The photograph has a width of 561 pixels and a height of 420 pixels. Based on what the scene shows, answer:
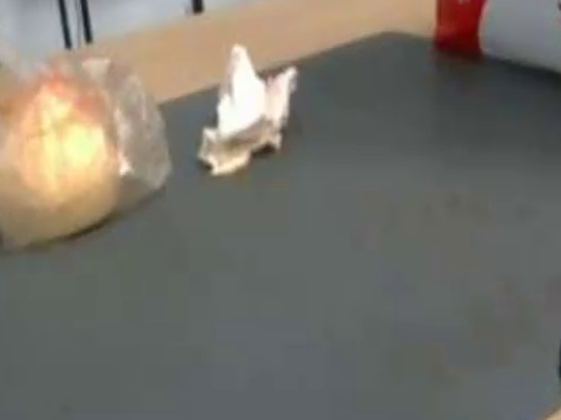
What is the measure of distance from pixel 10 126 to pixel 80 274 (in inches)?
3.16

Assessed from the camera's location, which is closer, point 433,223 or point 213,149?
point 433,223

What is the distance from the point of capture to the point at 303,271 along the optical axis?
336 mm

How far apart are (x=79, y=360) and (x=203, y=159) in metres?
0.179

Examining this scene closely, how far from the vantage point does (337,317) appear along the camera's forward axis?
30.4 cm

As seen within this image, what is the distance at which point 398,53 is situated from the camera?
611 millimetres

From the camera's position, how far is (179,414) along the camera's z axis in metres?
0.260

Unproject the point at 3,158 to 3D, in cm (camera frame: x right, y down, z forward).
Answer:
(-14.8, -2.1, 37.1)

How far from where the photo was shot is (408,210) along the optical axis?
1.234 ft

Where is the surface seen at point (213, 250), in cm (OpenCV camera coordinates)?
(-3.4, 1.6, 35.9)

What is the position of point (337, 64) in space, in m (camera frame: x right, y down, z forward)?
(0.045, -0.087, 0.605)

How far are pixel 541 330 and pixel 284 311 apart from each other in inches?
4.04

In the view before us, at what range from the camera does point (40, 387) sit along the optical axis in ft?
0.912

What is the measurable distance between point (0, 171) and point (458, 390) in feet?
0.816

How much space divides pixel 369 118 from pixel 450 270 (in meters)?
0.181

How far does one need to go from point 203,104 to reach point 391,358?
31.3cm

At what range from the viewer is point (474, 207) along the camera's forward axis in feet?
1.219

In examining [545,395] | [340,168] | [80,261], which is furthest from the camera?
[340,168]

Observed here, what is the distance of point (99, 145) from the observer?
0.387m

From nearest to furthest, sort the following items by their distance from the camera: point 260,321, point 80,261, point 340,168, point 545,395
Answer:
point 545,395
point 260,321
point 80,261
point 340,168

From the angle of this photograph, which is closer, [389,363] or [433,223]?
[389,363]

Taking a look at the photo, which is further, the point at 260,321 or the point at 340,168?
the point at 340,168

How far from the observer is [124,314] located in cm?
31.6
